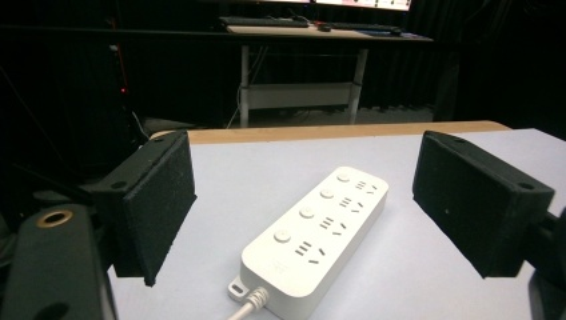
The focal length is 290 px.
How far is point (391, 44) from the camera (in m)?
1.244
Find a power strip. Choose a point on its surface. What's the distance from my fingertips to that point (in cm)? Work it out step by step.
Where the fingertips would meet: at (308, 165), depth ≈ 11.2 cm
Power strip: at (314, 234), depth ≈ 26.7 cm
Ahead = object depth − fingertip depth = 26.7 − 11.2 = 15.5 cm
Right of the fingertips ≈ 1.9 cm
Down from the fingertips ≈ 6.6 cm
Straight-line distance = √(ahead² + right² + down²) = √(15.5² + 1.9² + 6.6²) = 17.0 cm
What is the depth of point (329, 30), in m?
1.441
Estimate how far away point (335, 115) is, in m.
2.552
